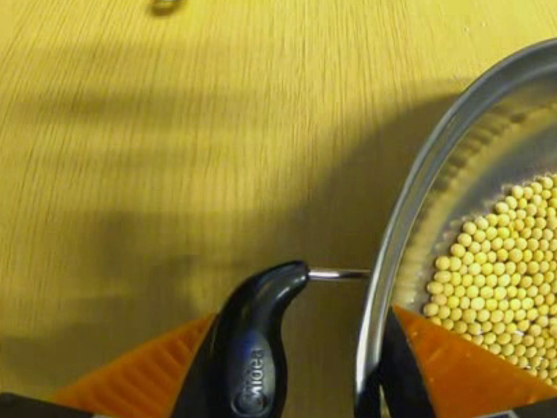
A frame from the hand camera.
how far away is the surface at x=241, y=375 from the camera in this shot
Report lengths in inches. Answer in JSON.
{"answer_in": 4.4}
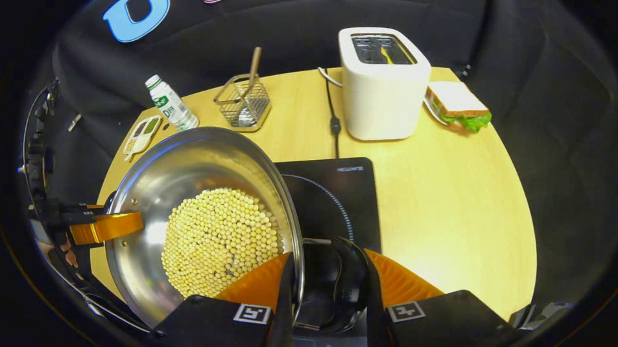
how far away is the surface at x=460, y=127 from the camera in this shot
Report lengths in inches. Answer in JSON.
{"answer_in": 12.2}
